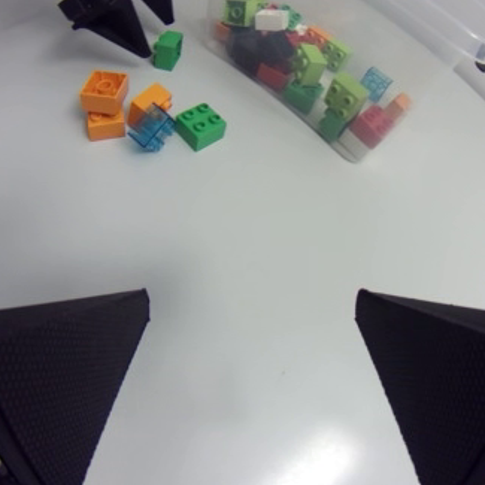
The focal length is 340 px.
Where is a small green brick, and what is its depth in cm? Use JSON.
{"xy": [202, 126], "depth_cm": 27.4}
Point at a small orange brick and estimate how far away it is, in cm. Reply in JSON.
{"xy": [106, 124], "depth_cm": 25.3}
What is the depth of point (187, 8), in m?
0.41
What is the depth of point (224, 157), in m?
0.29
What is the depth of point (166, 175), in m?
0.26
